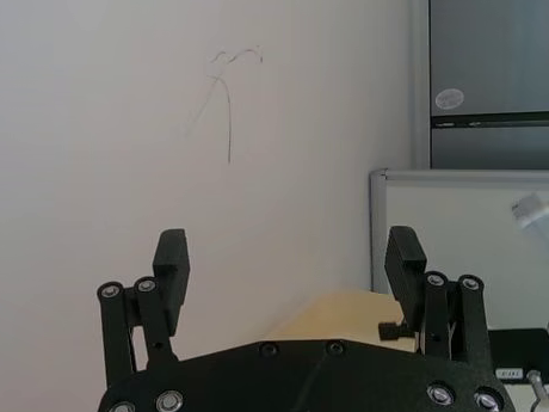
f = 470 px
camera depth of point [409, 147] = 113.5 centimetres
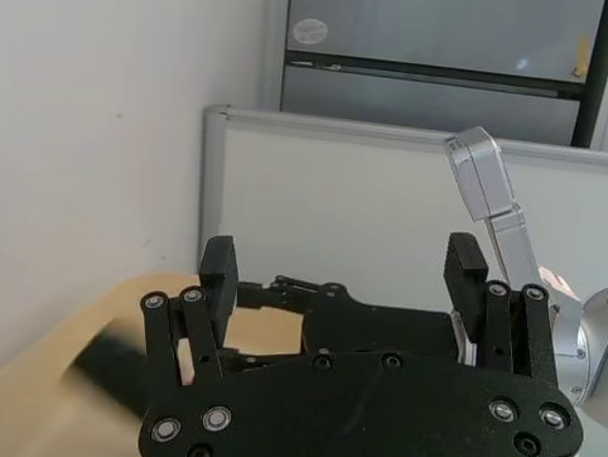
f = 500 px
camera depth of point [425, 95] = 91.8 centimetres
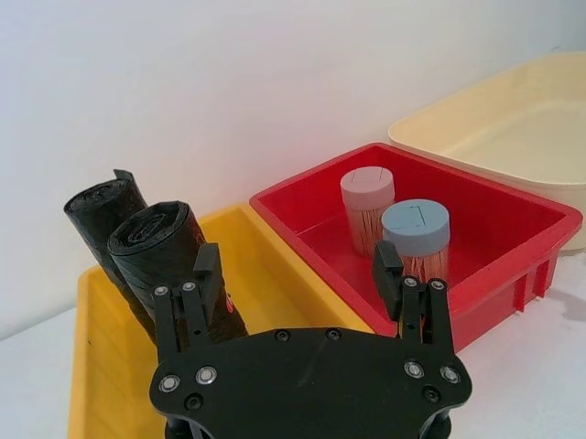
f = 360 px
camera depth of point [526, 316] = 27.4 centimetres
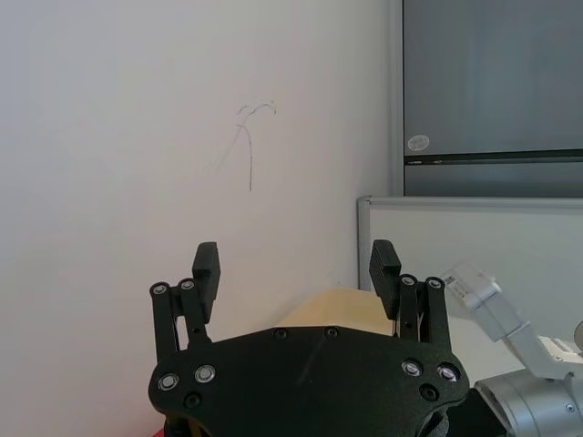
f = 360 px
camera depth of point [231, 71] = 55.2 centimetres
